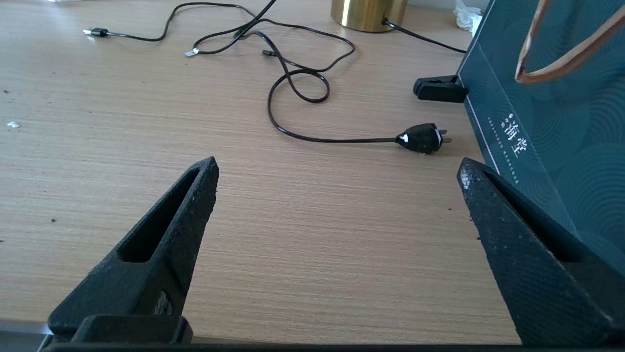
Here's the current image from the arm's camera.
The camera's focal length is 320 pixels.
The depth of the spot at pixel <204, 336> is 21.3 centimeters.
